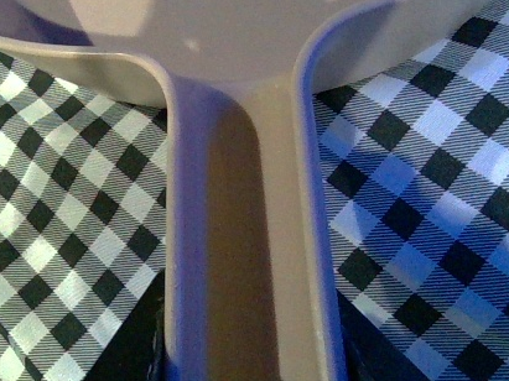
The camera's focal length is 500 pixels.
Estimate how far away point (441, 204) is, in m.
0.15
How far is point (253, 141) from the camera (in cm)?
10.4
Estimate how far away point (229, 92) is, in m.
0.11
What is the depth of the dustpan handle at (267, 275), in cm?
8.2
